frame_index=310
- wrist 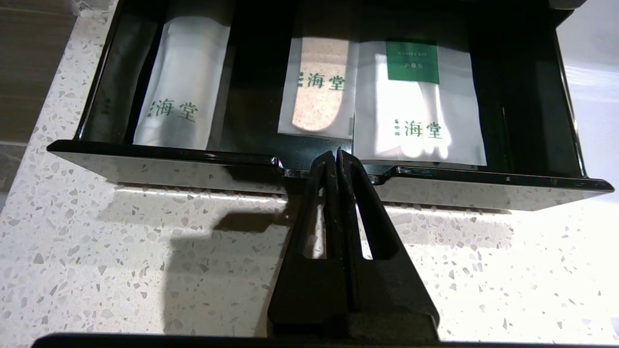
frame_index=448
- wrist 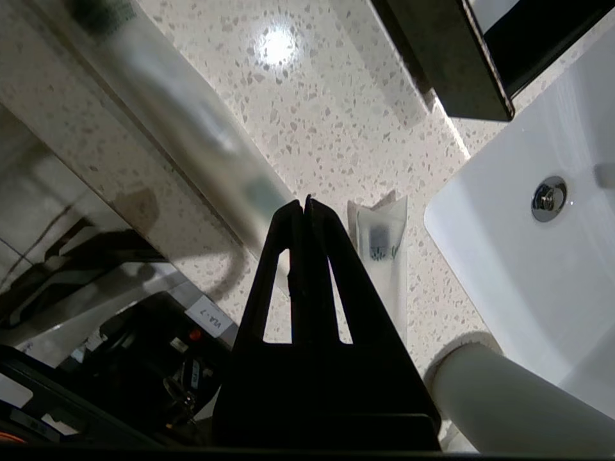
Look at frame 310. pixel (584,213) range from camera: 175 millimetres
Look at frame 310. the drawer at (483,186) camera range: 124 millimetres
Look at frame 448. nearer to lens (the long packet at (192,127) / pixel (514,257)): the long packet at (192,127)
